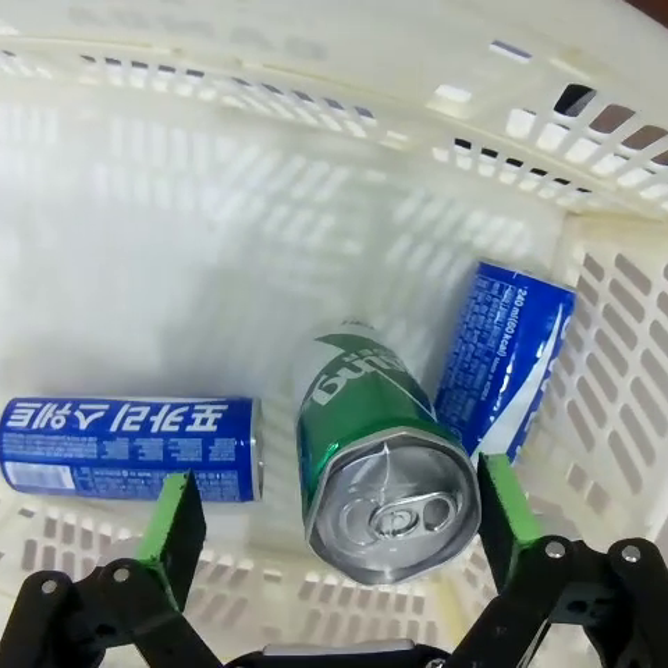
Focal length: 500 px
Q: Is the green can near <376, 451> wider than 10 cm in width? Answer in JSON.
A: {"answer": false}
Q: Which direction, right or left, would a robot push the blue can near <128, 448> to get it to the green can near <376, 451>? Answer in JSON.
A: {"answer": "right"}
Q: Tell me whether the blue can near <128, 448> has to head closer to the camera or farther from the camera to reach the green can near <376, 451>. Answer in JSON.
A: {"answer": "closer"}
